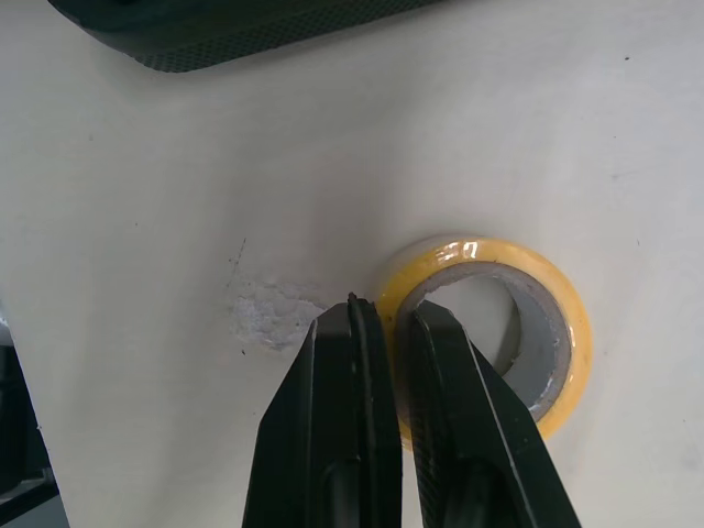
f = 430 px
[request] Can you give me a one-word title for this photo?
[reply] Tape
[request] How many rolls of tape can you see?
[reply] Just one
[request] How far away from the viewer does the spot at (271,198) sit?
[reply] 10.2 centimetres
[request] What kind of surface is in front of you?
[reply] It's a pale, off-white surface with some scuffs and small dark specks.
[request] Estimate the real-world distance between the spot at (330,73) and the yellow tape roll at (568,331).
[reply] 8.0 centimetres
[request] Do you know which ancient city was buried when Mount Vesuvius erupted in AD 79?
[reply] Pompeii
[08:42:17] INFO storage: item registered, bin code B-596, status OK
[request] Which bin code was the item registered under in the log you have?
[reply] The item was registered under bin code B-596.
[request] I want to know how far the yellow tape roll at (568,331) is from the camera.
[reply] 9.6 centimetres
